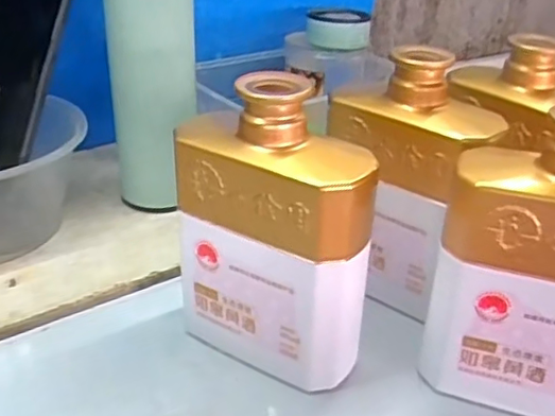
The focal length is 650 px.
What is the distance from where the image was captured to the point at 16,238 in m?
0.451

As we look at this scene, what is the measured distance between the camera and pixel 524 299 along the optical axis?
1.060ft

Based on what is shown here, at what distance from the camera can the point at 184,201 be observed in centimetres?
35.8

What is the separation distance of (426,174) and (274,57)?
0.349 meters

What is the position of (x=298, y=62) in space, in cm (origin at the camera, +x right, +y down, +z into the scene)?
(2.1, -14.7, 65.1)

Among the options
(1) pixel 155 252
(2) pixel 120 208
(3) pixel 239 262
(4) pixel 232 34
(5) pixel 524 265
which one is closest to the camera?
(5) pixel 524 265

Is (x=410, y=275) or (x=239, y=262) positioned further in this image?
(x=410, y=275)

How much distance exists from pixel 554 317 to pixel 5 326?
31.2 cm

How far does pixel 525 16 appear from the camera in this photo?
96.5 centimetres

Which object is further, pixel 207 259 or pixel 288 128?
pixel 207 259

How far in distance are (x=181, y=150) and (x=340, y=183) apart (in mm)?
90

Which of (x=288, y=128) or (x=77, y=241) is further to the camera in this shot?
(x=77, y=241)

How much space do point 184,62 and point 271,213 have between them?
20.6 cm

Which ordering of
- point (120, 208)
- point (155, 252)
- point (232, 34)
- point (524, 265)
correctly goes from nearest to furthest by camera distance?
point (524, 265)
point (155, 252)
point (120, 208)
point (232, 34)

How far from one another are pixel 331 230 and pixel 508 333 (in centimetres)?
11.0

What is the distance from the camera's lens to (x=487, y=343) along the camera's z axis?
34.2cm

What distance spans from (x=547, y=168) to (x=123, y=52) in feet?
1.004

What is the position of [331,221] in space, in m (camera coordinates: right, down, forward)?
(0.026, 0.006, 0.312)

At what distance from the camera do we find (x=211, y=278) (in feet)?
1.215

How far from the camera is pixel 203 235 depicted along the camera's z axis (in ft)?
1.177

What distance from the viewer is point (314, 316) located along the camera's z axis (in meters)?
0.337

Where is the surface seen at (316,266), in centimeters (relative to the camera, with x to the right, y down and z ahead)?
(2.0, 2.9, 32.2)

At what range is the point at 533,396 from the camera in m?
0.345
